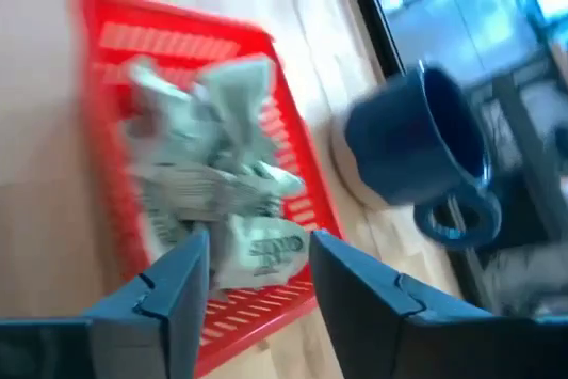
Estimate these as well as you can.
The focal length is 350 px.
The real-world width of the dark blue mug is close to 11.8 cm.
